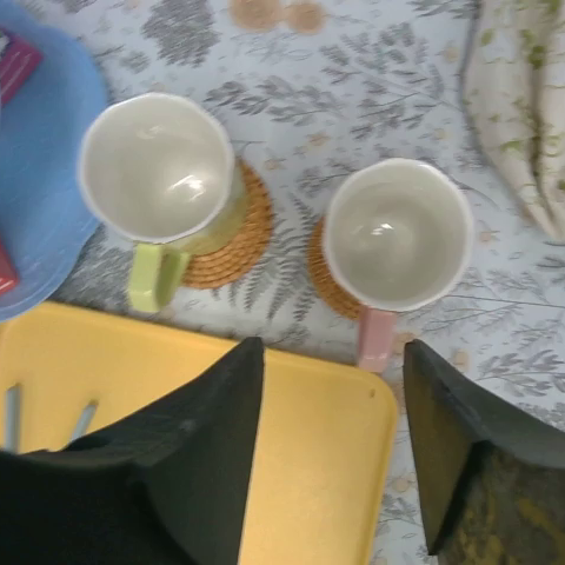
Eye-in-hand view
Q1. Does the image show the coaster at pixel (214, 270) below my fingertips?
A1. no

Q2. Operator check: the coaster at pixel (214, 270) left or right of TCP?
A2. left

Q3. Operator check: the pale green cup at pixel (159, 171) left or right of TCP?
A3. left

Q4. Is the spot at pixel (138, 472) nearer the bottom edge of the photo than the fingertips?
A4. yes

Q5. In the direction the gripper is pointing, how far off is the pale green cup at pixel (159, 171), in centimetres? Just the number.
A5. 20.5

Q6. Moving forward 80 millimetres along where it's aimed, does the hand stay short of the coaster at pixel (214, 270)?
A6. yes

